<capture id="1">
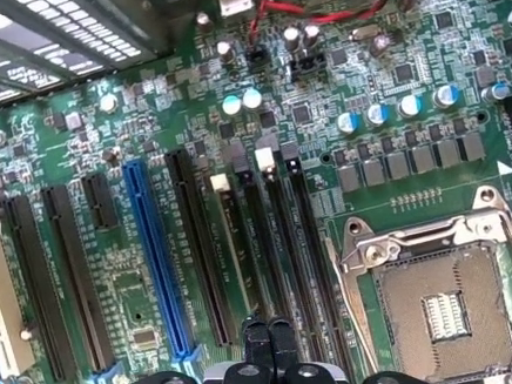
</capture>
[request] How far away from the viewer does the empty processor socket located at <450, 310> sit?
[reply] 8.0 inches
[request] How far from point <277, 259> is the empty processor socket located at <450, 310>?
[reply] 3.1 inches
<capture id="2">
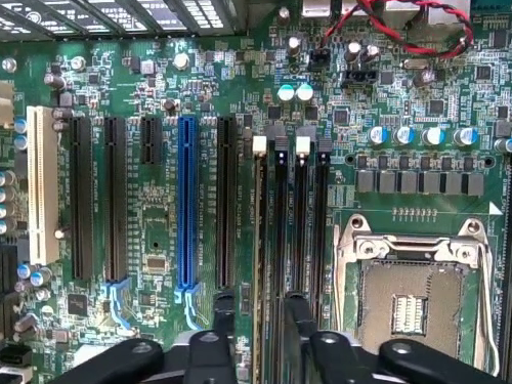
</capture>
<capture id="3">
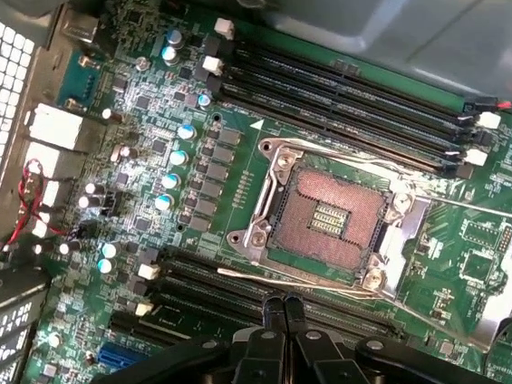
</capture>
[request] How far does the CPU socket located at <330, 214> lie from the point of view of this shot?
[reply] 8.1 inches
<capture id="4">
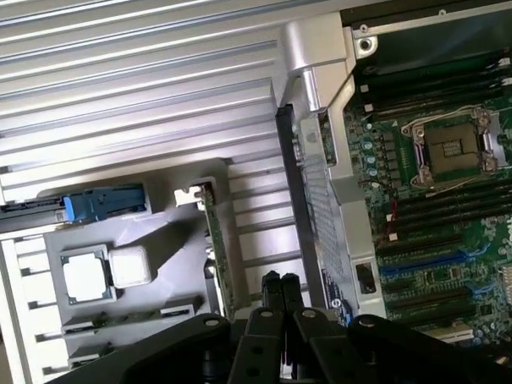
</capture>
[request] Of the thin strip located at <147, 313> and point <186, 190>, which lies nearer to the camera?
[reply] point <186, 190>
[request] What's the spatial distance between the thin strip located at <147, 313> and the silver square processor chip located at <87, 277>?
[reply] 3.0 inches
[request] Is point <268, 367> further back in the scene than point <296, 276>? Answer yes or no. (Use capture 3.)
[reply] no
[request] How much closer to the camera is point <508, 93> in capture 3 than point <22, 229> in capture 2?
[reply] 1.6 inches
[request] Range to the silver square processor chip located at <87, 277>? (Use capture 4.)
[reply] 14.1 inches
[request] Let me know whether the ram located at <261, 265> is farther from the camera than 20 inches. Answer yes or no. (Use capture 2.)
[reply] no
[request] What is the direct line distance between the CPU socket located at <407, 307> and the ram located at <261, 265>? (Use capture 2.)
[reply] 3.1 inches
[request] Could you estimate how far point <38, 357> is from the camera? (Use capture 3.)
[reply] 8.3 inches
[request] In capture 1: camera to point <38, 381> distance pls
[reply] 8.7 inches
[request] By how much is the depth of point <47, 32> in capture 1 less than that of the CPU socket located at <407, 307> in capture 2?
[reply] 2.6 inches
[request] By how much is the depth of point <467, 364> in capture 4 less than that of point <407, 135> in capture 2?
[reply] 4.7 inches
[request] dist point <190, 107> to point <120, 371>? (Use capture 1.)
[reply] 5.1 inches
